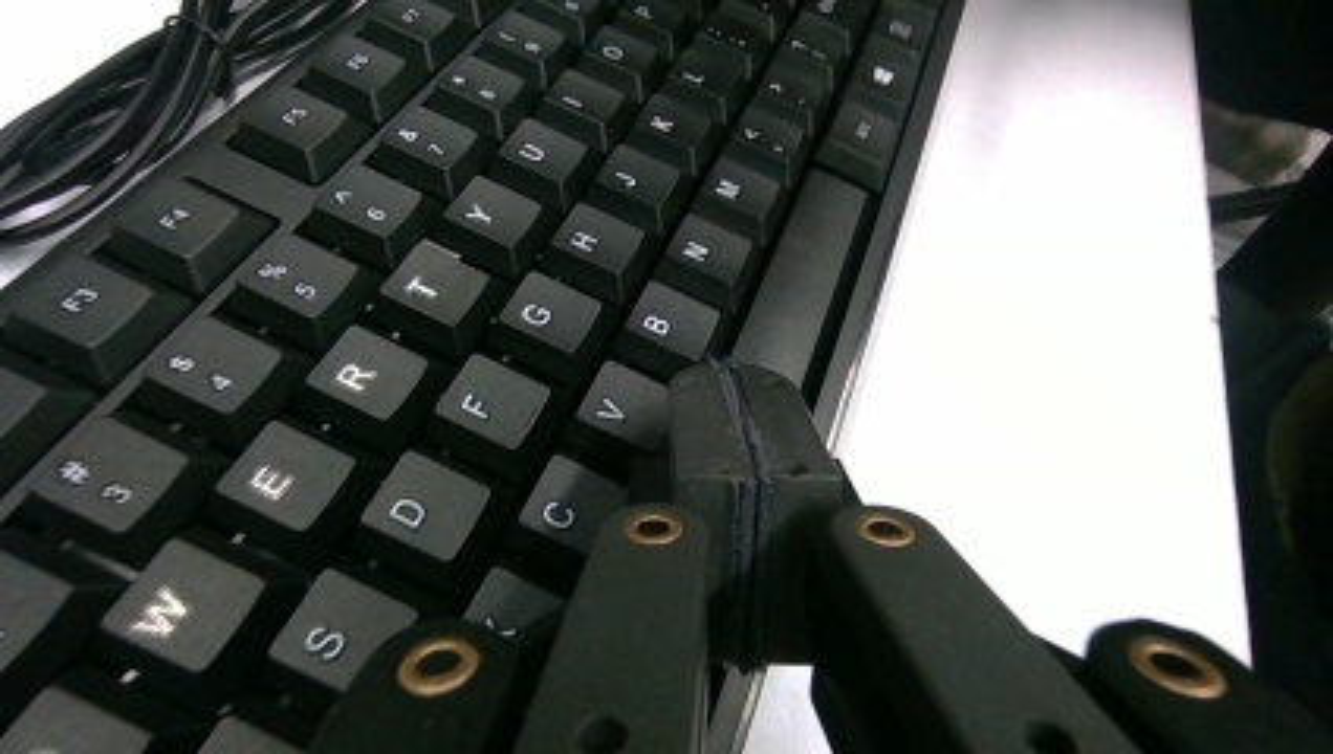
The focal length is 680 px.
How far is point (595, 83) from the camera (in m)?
0.148
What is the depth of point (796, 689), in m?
0.105
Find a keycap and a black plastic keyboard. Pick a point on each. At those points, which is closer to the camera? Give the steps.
Keycap: pixel (89, 318), depth ≈ 9.9 cm
Black plastic keyboard: pixel (548, 196), depth ≈ 13.2 cm
Compare the depths: 9.9 < 13.2
Answer: keycap
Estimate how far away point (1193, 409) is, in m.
0.161
